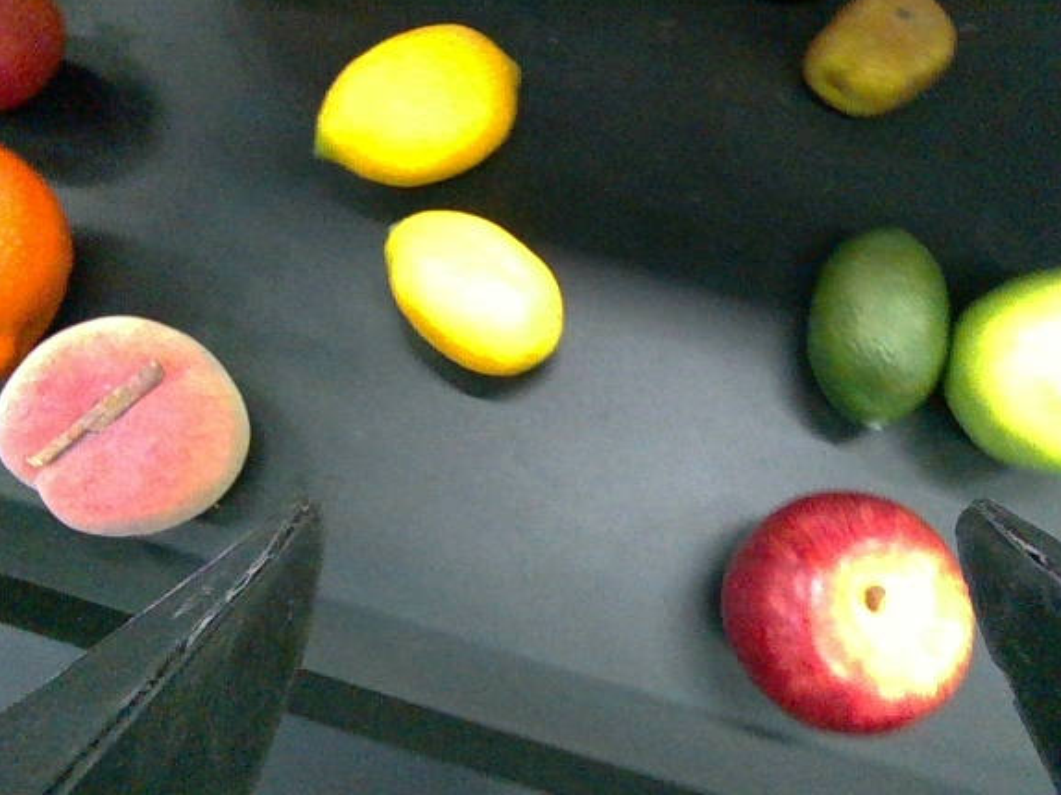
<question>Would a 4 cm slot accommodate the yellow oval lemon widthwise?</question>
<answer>no</answer>
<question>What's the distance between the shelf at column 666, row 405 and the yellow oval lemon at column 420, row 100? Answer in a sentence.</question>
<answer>The distance from the shelf to the yellow oval lemon is 16.7 cm.</answer>
